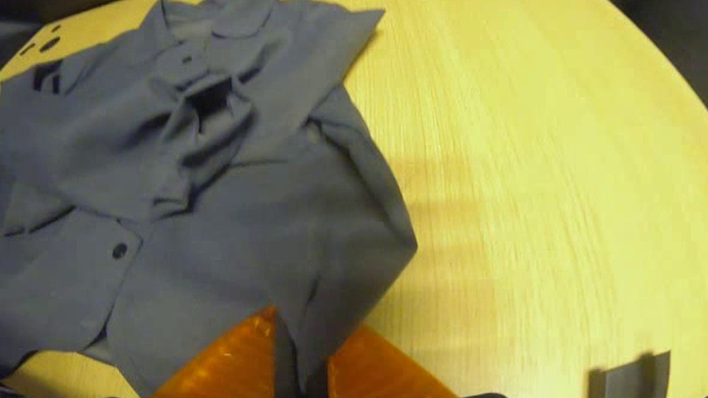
is the camera less than 70cm away from the surface at (433, 132)
Write 1 for yes and 0 for no.
Answer:
1
Please report the distance between the lens and the surface at (64, 10).
Answer:
53.5cm.
At what distance from the camera does the surface at (249, 13) appear?
Answer:
46.3cm.
